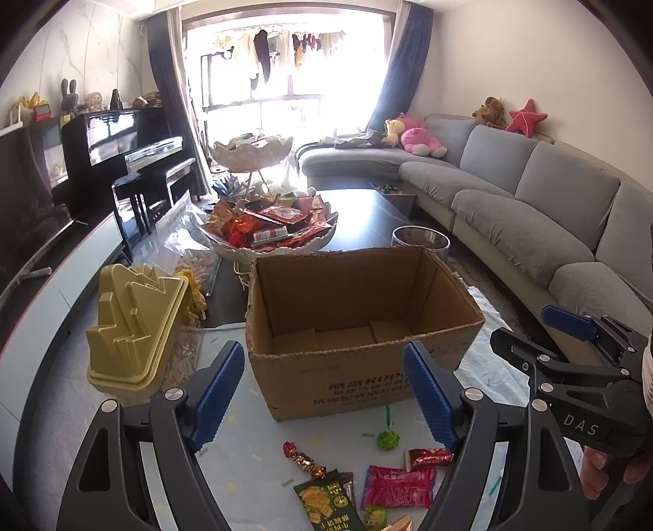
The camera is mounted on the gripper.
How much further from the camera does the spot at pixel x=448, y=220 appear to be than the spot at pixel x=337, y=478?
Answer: The spot at pixel x=448, y=220 is farther by 1.08 m.
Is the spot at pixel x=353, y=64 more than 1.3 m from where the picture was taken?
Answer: Yes.
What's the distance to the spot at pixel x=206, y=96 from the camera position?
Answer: The spot at pixel x=206, y=96 sits about 2.89 m away.
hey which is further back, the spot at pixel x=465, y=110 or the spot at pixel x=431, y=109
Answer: The spot at pixel x=431, y=109 lies farther out.
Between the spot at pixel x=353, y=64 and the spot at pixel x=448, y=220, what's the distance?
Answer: About 2.81 m apart.
